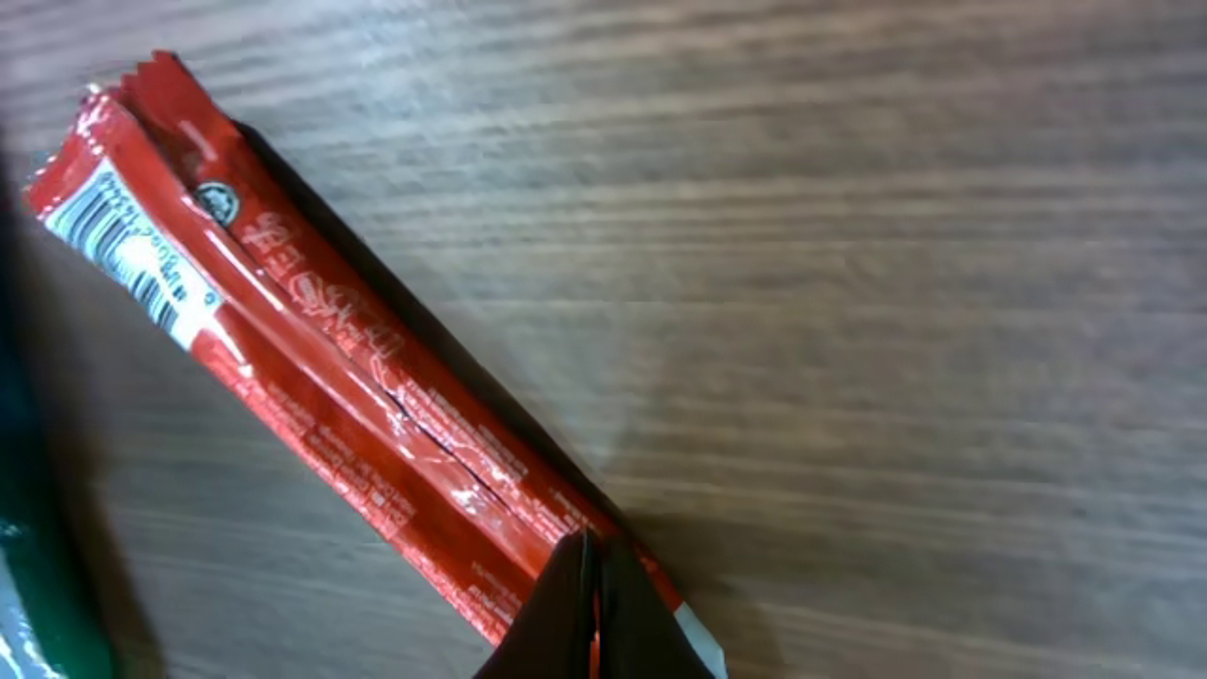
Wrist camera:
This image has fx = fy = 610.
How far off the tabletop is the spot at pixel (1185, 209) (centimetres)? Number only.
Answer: 0.0
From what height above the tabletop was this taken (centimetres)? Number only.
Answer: 8.2
